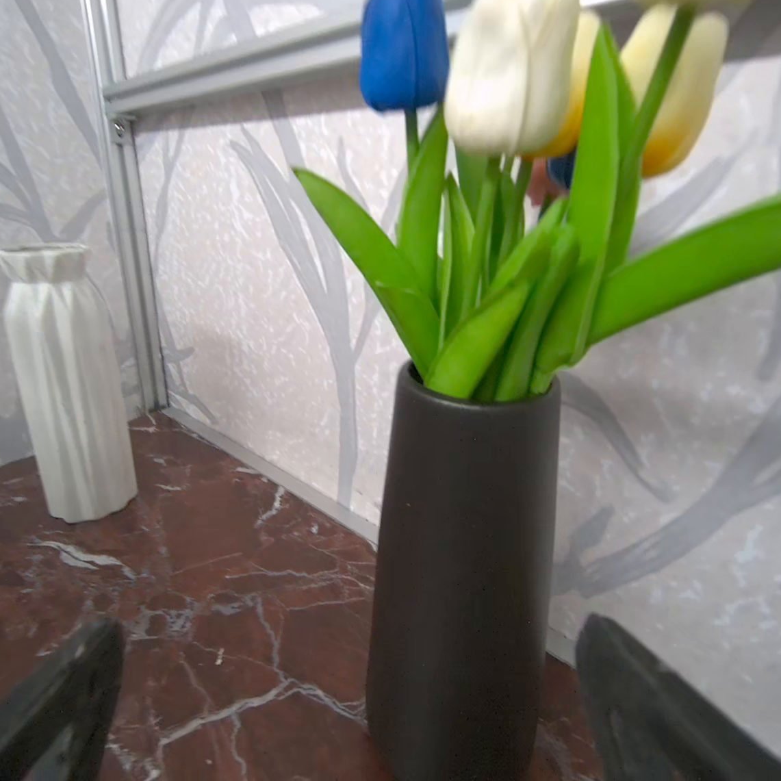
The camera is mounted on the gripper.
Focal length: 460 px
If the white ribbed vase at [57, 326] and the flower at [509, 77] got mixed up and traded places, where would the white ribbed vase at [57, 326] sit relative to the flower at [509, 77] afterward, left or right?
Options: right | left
right
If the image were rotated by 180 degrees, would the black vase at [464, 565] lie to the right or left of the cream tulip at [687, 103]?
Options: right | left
right
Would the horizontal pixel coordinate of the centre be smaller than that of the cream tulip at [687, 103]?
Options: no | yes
yes
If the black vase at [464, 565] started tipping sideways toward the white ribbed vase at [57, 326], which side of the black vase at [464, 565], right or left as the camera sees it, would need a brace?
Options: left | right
left
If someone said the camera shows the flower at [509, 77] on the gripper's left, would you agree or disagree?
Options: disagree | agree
disagree
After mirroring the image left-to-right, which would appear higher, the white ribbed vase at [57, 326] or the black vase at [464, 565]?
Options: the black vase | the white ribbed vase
the white ribbed vase
